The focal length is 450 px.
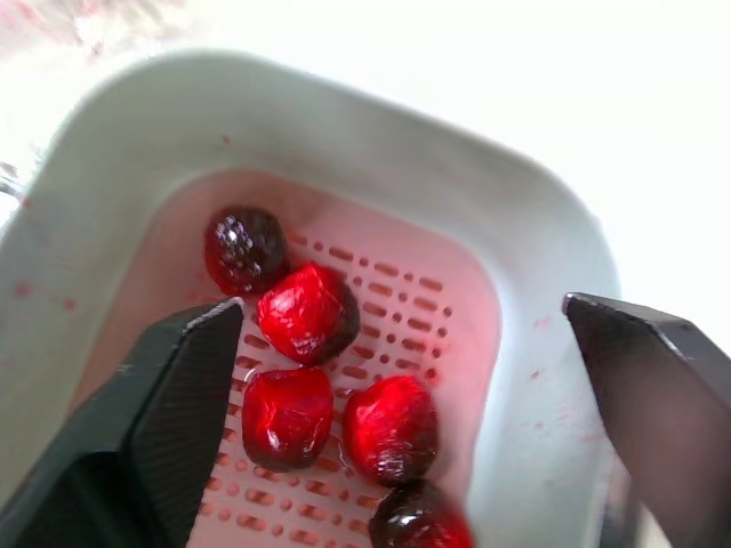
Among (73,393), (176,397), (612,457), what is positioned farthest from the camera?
(73,393)

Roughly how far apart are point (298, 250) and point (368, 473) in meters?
0.071

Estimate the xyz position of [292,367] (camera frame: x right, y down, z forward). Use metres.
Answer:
(-0.023, 0.028, 0.139)

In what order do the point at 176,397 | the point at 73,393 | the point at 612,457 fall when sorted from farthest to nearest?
the point at 73,393, the point at 612,457, the point at 176,397

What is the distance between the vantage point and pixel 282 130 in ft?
0.390

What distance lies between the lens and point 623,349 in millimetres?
79

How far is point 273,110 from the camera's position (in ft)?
0.359

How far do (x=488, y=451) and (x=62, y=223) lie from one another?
0.431 ft

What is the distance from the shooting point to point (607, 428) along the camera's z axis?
0.278ft

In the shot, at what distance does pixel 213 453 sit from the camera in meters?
0.078

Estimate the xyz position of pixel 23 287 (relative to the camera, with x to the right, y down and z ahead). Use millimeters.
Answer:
(-74, 3, 96)

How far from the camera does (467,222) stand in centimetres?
14.0

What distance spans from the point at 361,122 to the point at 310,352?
66 millimetres

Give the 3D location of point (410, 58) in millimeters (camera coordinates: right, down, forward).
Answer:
(18, -89, 184)

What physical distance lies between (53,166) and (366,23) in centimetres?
13.8

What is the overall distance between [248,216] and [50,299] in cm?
5.4

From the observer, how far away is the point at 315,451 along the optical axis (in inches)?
5.02

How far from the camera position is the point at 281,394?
126mm

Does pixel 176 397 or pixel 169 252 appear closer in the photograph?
pixel 176 397

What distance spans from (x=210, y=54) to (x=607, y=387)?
0.104 meters

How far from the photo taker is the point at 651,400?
0.072m

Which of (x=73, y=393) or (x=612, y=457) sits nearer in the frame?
(x=612, y=457)
